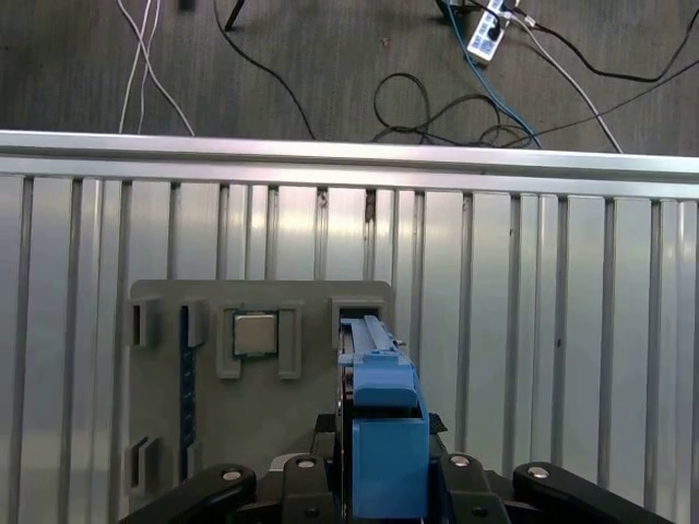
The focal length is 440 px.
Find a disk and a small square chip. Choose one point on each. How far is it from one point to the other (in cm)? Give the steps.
Disk: at (382, 415), depth ≈ 12.4 cm
Small square chip: at (255, 333), depth ≈ 33.3 cm
Difference in the image plane ≈ 8.1 cm
Depth difference = 33.3 − 12.4 = 20.9 cm
Distance = √(difference in the image plane² + depth difference²) = √(8.1² + 20.9²) = 22.4 cm
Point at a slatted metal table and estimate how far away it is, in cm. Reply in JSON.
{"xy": [546, 273], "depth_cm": 35.8}
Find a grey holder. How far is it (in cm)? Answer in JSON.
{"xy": [164, 317], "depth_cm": 34.1}
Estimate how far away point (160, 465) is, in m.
0.34
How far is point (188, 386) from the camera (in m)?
0.33
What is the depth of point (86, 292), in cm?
35.0
